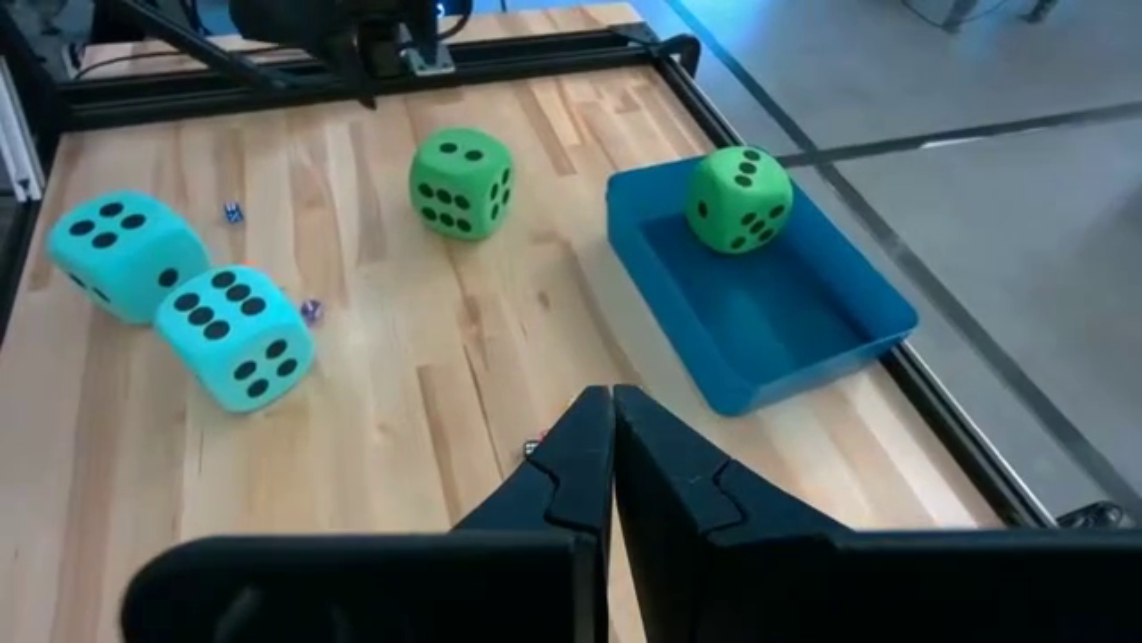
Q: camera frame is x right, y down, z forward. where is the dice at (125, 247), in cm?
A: (-34.3, -5.4, 44.6)
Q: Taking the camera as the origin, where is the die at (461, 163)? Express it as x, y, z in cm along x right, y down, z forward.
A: (-9.8, -14.3, 53.8)
